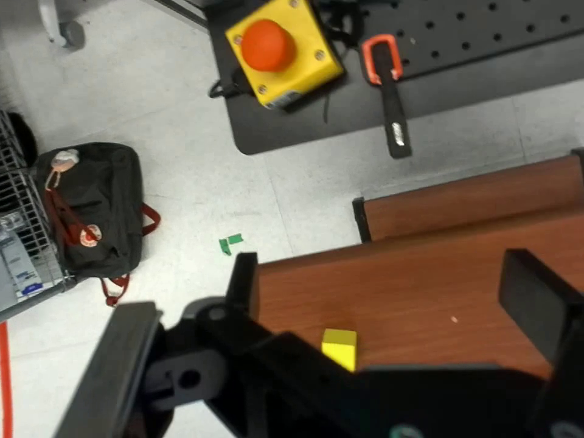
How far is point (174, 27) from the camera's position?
1236 millimetres

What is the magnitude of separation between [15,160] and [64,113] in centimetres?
20.0

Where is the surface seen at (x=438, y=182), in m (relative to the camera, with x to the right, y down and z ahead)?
(0.375, -0.092, 1.129)

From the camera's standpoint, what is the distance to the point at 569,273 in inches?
14.37

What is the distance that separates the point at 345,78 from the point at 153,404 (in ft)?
1.230

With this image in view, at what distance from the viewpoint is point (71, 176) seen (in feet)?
4.162

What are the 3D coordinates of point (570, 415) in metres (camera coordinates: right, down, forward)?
(0.046, 0.032, 0.072)

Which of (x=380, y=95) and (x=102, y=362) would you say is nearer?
(x=102, y=362)

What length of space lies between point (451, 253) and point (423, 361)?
0.106 m

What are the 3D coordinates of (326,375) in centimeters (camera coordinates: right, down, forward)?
(0.7, 3.0, 8.6)

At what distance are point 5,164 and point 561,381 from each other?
1510mm

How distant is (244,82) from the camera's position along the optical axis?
0.430m

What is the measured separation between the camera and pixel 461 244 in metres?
0.384

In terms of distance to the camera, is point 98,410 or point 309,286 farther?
point 309,286

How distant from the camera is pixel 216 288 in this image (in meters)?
1.366

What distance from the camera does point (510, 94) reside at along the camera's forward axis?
15.50 inches

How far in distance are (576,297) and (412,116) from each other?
0.318 metres

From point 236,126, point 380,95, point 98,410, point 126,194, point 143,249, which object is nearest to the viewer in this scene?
point 98,410

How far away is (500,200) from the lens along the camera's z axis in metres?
1.045

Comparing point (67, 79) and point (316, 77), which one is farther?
point (67, 79)

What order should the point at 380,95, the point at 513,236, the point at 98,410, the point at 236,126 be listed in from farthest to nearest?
the point at 236,126, the point at 380,95, the point at 513,236, the point at 98,410

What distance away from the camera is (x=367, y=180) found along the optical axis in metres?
1.179

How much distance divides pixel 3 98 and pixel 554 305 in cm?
166.4
